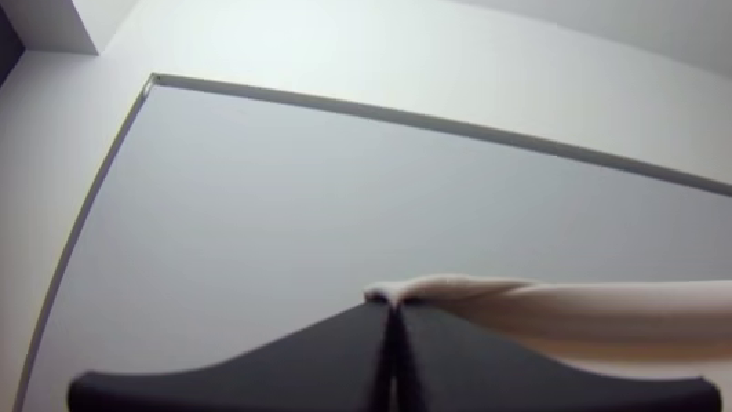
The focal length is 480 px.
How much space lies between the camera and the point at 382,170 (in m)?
0.975

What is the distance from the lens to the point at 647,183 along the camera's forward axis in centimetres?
94.3

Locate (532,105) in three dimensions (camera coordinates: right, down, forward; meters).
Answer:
(0.386, -0.232, 1.039)

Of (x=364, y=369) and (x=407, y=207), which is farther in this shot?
(x=407, y=207)

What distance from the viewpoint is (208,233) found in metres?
0.918

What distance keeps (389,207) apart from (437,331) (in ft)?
2.813

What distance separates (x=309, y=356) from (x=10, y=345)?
1094mm

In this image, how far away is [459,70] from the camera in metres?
1.091

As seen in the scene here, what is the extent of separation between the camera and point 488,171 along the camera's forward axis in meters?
0.968

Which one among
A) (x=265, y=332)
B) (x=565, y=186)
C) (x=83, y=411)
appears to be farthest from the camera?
(x=565, y=186)

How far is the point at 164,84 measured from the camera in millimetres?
1123

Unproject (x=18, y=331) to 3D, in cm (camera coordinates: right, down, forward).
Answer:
(-75.6, 28.0, 80.5)

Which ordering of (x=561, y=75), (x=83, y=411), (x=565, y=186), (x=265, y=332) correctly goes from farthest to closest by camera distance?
(x=561, y=75) > (x=565, y=186) > (x=265, y=332) > (x=83, y=411)

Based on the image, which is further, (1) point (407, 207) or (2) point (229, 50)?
(2) point (229, 50)

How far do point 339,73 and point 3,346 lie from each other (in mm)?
1013

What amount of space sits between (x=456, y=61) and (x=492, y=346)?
1121 millimetres

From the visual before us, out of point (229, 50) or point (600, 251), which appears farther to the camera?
point (229, 50)

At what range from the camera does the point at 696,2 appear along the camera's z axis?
92.0 cm

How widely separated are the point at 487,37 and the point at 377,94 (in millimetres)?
352

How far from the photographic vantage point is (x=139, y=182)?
0.977 meters

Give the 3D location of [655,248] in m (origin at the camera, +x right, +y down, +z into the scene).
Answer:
(0.606, 0.097, 0.865)

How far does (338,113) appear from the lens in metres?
1.051

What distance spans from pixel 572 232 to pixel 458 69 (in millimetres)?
474
